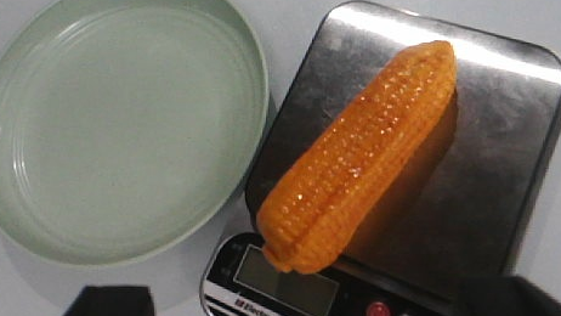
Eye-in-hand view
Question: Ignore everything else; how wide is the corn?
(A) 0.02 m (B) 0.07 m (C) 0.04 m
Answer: (C)

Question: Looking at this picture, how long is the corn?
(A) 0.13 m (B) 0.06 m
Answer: (A)

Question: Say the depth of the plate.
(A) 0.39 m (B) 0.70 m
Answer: (A)

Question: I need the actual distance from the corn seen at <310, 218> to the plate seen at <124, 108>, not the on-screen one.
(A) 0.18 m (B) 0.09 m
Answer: (A)

